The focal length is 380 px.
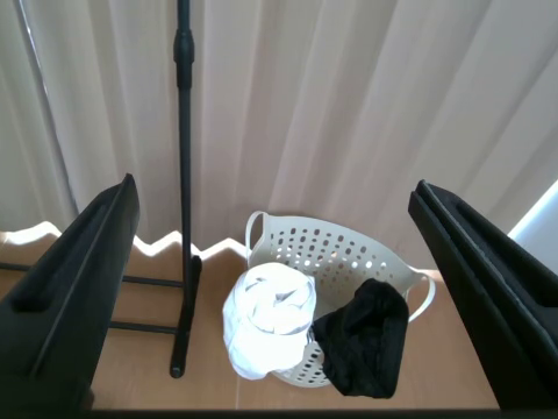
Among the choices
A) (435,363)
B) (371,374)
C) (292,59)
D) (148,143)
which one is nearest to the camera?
(371,374)

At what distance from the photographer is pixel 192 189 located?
1144 mm

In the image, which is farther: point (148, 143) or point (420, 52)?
point (148, 143)

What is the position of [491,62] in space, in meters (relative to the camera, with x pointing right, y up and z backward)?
(0.475, 0.331, -0.890)

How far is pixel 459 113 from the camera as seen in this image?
98.4 centimetres

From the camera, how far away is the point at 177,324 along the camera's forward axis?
1.14 metres

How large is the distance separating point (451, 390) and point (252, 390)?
580 millimetres

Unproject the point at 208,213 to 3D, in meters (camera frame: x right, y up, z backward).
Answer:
(-0.227, -0.013, -1.212)

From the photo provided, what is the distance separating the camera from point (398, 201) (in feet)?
3.98

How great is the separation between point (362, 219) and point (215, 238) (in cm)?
50.2

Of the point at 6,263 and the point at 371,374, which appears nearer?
the point at 371,374

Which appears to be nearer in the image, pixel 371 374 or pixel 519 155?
pixel 371 374

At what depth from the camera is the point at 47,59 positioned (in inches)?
33.41

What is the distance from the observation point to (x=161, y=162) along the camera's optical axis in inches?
43.49

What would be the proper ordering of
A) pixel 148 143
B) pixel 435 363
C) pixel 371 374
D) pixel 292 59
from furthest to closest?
pixel 435 363 > pixel 148 143 > pixel 292 59 > pixel 371 374

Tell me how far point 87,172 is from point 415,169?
957mm

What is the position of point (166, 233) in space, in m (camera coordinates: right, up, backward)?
(-0.399, -0.085, -1.327)

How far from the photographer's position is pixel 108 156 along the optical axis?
3.593 ft

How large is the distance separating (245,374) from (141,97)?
0.70 m

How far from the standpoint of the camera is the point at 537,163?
1.10m

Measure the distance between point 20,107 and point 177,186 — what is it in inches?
18.97

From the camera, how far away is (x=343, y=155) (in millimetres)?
1064

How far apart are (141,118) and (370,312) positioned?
0.74 metres
